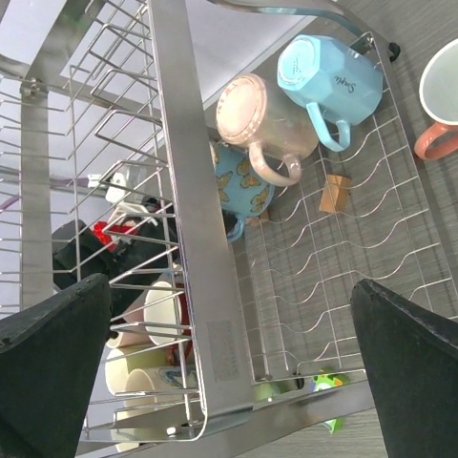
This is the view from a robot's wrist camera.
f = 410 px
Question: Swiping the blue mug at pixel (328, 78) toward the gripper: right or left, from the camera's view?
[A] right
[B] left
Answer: B

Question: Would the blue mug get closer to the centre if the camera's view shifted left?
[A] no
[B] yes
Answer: A

